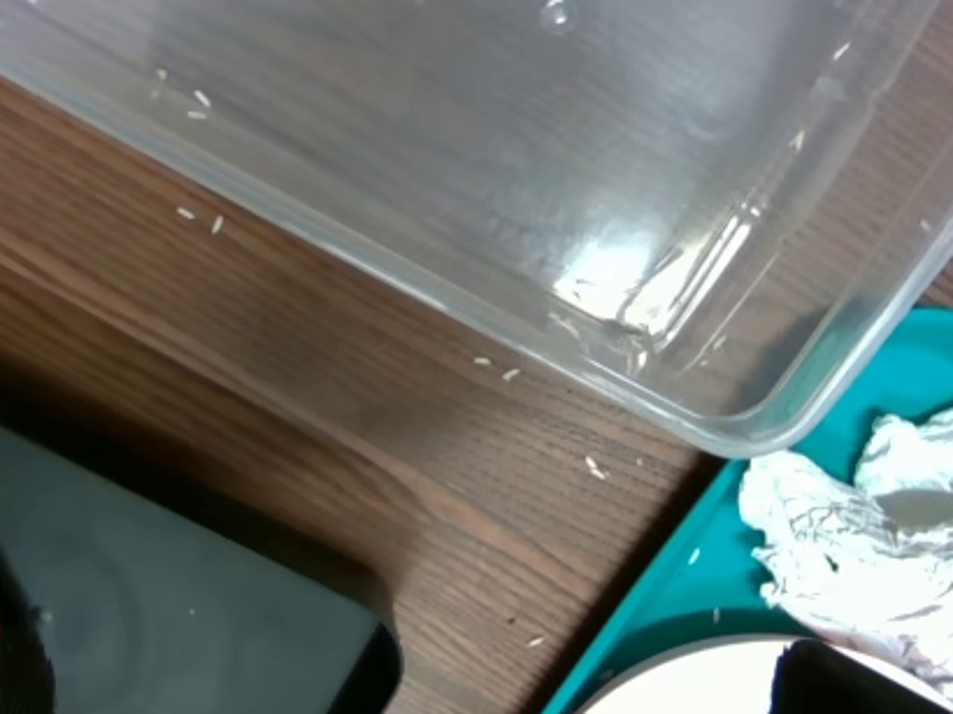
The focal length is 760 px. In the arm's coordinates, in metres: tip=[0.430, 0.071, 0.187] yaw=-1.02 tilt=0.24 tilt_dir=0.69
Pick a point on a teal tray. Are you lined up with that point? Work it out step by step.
Teal tray: at (951, 357)
Spot straight below the gripper: (428, 382)
Offset right in the image ~ 0.186 m
Offset up in the image ~ 0.016 m
Image right, in the arm's axes = (cos(yaw), sin(yaw)) = (cos(-1.02), sin(-1.02)) = (0.523, -0.852)
Image up, in the arm's axes = (-sin(yaw), cos(yaw)) = (0.852, 0.523)
Move = offset right * image right + offset up * image up = 0.186 * (0.523, -0.852) + 0.016 * (0.852, 0.523) = (0.111, -0.150) m
Goal = tip + move = (0.430, 0.071) + (0.111, -0.150) = (0.541, -0.079) m
Distance to move = sqrt(0.111**2 + (-0.150)**2) = 0.187 m
Lined up (within 0.02 m)? 0.187 >= 0.02, so no
